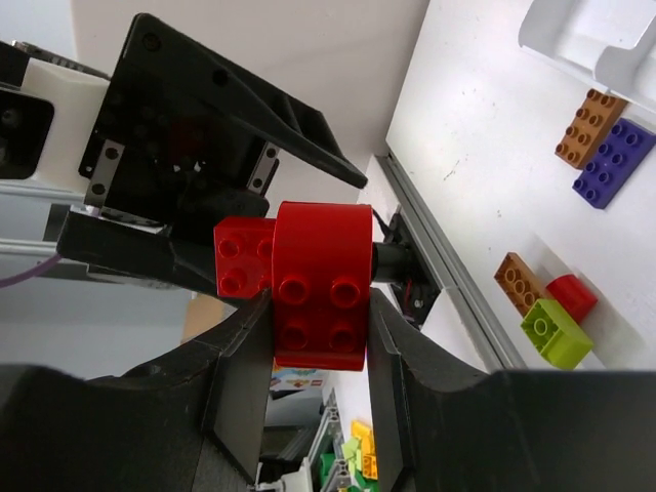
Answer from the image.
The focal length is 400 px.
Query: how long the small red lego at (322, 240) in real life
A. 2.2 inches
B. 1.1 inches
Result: A.
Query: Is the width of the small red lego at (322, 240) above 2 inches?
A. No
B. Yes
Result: A.
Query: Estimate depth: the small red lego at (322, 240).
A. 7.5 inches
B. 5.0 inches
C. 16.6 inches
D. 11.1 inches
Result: B.
